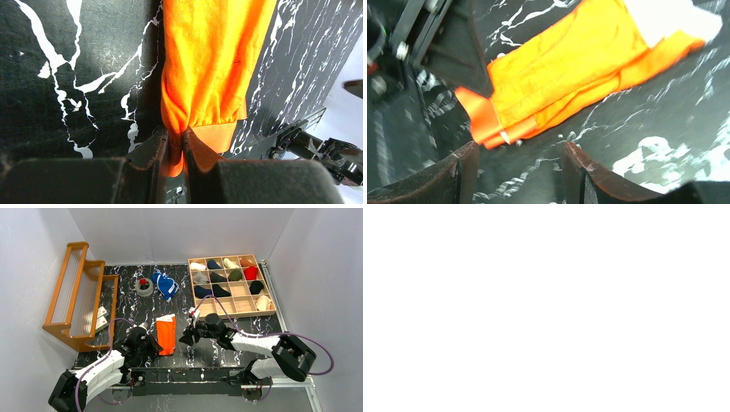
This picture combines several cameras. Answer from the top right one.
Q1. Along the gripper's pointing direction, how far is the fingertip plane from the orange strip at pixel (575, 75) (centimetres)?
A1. 9.0 centimetres or so.

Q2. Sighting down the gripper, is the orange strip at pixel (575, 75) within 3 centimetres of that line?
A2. No

